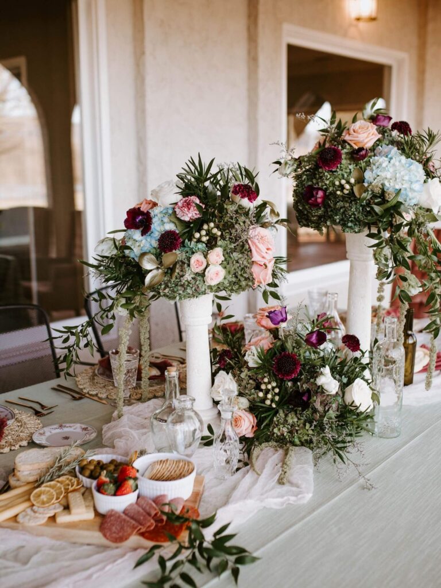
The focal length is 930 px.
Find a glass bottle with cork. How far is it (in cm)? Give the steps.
Pixel: (165, 412)
Edges: (158, 451), (174, 366)
Span in the image = sqrt((174 - 158)**2 + (451 - 366)**2) = 86 px
True span ~ 20.0 cm
Depth = focal length * true span / span in the image = 930 * 20.0 / 86 = 216.3 cm
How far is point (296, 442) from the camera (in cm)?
222.8
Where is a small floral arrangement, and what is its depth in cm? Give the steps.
Pixel: (296, 386)
Edges: (215, 335), (365, 430)
Span in the image = sqrt((365 - 215)**2 + (430 - 335)**2) = 178 px
True span ~ 43.1 cm
Depth = focal length * true span / span in the image = 930 * 43.1 / 178 = 225.2 cm
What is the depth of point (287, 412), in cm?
225.7
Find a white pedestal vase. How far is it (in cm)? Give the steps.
Pixel: (199, 356)
Edges: (194, 298), (205, 430)
Span in the image = sqrt((205 - 194)**2 + (430 - 298)**2) = 132 px
True span ~ 33.7 cm
Depth = focal length * true span / span in the image = 930 * 33.7 / 132 = 237.4 cm
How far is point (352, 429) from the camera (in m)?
2.256
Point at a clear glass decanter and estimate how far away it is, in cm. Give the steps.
Pixel: (389, 382)
Edges: (387, 437), (390, 316)
Span in the image = sqrt((390 - 387)**2 + (437 - 316)**2) = 121 px
True span ~ 31.0 cm
Depth = focal length * true span / span in the image = 930 * 31.0 / 121 = 238.3 cm
